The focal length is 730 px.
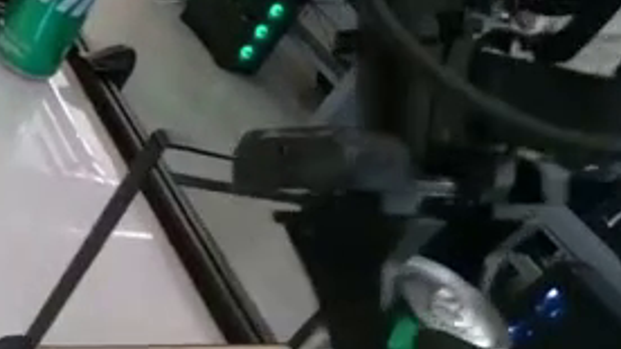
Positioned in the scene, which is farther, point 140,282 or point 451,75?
point 140,282

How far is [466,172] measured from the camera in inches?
12.51

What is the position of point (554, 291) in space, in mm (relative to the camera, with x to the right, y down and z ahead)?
(903, 456, 3007)

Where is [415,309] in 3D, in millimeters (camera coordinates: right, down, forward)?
(41, 56, 310)

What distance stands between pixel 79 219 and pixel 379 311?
0.301 meters

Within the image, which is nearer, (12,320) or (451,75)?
(451,75)

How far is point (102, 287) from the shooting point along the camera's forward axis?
47.8 centimetres

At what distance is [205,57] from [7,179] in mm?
3122

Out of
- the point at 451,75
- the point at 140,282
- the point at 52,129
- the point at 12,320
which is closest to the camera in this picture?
the point at 451,75

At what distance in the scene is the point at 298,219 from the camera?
279mm

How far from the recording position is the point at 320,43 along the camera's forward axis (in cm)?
393.8

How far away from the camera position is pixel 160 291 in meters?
0.518

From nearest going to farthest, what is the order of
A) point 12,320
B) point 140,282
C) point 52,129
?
point 12,320 → point 140,282 → point 52,129

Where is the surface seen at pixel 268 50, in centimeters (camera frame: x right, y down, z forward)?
(-22.0, -60.1, 369.9)

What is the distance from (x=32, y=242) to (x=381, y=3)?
11.19 inches

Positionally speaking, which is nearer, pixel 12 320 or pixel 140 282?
pixel 12 320

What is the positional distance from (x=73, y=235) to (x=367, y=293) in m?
0.284

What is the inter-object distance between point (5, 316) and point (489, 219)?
0.266m

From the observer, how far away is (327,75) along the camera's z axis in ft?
13.822

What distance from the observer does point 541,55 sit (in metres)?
0.331

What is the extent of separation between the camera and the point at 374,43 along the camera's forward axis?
12.48 inches

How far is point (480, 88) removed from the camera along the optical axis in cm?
30.6

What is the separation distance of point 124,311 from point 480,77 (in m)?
0.279
